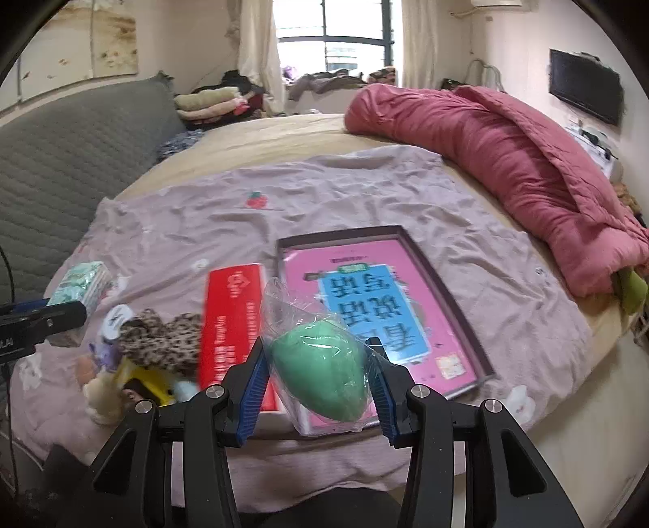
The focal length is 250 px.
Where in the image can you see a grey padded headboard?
(61, 163)

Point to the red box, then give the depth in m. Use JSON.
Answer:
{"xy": [231, 325], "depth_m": 0.228}

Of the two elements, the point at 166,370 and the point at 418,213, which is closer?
the point at 166,370

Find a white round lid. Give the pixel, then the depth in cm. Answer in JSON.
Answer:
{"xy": [118, 319], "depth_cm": 21.9}

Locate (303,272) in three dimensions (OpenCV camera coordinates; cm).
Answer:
(-2.7, -0.8, 38.9)

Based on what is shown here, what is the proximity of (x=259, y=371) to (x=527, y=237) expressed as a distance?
589 mm

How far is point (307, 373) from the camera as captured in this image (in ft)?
0.33

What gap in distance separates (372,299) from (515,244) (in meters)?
0.34

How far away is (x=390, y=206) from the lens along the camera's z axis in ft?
1.69

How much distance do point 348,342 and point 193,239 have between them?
1.579 feet

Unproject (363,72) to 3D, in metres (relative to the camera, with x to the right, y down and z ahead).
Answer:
(0.532, -2.519, 2.287)

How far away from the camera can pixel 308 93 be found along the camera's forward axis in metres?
2.32

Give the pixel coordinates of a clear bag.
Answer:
[321,374]

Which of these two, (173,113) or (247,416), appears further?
(173,113)

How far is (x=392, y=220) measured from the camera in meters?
0.48

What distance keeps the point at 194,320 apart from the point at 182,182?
2.055 feet

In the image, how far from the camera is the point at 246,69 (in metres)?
1.87

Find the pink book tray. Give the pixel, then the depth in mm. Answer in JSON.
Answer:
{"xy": [420, 298], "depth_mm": 345}

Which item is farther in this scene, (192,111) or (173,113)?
(192,111)

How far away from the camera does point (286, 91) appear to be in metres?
2.21

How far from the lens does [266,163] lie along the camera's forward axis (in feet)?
2.53

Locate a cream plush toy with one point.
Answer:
[102, 398]

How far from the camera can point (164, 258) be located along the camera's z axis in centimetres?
44.7
